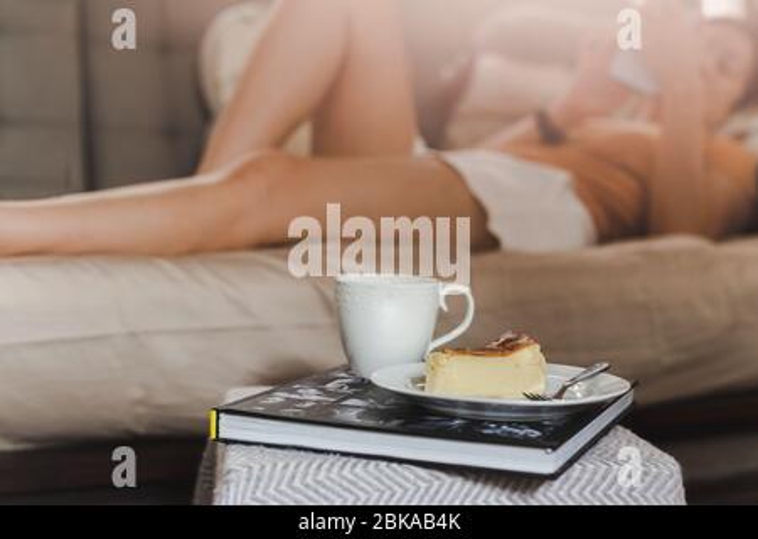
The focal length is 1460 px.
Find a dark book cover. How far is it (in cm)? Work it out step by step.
Location: (396, 413)
Endpoints: (218, 410), (588, 423)
Size in pixels = sqrt((588 - 218)^2 + (423 - 410)^2) = 370 px
Actual size ≈ 27.7 cm
Depth = focal length * actual size / size in pixels = 1460 * 27.7 / 370 = 109.3 cm
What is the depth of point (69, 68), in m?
2.40
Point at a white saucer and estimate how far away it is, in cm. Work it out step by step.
Location: (506, 406)
Endpoints: (371, 379), (630, 389)
Size in pixels = sqrt((630 - 371)^2 + (389 - 379)^2) = 259 px
Actual size ≈ 19.4 cm
Depth = focal length * actual size / size in pixels = 1460 * 19.4 / 259 = 109.4 cm
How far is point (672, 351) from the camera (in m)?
1.84
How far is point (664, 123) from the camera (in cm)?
248.3
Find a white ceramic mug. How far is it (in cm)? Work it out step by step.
Location: (393, 319)
Endpoints: (341, 329), (474, 304)
Size in pixels = sqrt((474 - 341)^2 + (329 - 304)^2) = 135 px
Actual size ≈ 11.0 cm
Depth = focal length * actual size / size in pixels = 1460 * 11.0 / 135 = 119.0 cm
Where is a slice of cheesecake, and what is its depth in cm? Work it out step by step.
Location: (489, 369)
Endpoints: (427, 376), (546, 364)
Size in pixels = sqrt((546 - 427)^2 + (376 - 364)^2) = 120 px
Actual size ≈ 9.0 cm
Depth = focal length * actual size / size in pixels = 1460 * 9.0 / 120 = 109.5 cm
